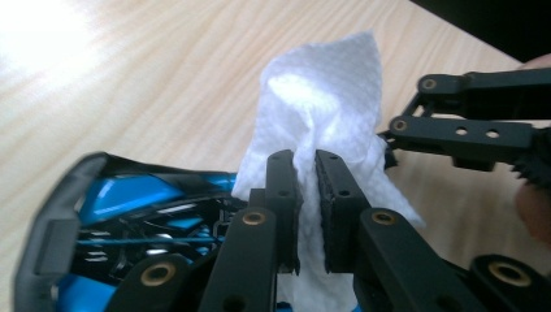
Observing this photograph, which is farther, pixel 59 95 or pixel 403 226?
pixel 59 95

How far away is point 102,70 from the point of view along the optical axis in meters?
0.162

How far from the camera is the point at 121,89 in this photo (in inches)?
6.27

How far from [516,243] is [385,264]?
163 mm

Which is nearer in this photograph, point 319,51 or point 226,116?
point 319,51

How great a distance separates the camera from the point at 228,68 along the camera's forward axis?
18.0 centimetres

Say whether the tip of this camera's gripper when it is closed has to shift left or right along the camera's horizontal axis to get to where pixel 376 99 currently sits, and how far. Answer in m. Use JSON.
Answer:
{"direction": "right", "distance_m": 0.028}

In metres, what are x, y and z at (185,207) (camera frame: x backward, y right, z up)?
(-0.108, -0.035, -0.020)

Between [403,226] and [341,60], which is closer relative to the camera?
[403,226]

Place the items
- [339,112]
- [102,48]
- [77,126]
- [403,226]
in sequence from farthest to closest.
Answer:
[102,48] → [77,126] → [339,112] → [403,226]

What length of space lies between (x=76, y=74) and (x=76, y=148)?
1.90 inches

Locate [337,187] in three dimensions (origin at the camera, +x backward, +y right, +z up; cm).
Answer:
(-7.5, 1.6, -0.8)

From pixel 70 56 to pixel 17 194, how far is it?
0.084 metres

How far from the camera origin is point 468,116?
4.89 inches

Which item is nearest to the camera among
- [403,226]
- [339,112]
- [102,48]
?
[403,226]

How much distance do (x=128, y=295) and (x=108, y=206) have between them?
0.212ft

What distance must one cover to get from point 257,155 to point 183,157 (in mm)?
63

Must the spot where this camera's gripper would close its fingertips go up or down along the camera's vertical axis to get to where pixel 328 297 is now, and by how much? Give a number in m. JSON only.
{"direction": "down", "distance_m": 0.037}

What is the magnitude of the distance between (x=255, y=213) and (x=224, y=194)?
43 mm

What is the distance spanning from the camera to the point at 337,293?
0.090 m

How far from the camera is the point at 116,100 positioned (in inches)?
6.12

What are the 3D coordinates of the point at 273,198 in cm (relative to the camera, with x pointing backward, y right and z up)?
(-7.1, -0.1, -1.1)

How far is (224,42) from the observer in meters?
0.189

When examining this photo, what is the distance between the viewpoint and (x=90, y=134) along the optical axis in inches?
5.68

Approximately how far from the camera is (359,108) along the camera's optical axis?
0.344 feet

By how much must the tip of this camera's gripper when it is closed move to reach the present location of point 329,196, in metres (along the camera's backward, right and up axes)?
(0.038, 0.005, -0.003)

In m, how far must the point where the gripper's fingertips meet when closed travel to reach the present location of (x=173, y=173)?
0.051
